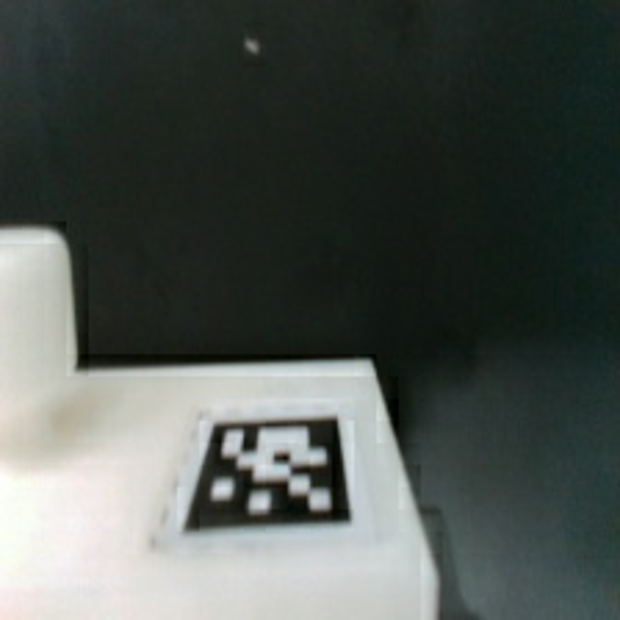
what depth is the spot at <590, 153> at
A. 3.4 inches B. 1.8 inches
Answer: A
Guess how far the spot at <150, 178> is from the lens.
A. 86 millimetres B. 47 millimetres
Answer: A
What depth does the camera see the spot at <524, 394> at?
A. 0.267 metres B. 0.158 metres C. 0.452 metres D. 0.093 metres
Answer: D
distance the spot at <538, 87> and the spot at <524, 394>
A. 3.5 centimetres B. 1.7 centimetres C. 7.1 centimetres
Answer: A
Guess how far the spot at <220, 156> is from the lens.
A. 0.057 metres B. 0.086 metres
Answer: B
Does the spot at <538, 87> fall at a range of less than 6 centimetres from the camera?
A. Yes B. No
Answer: B
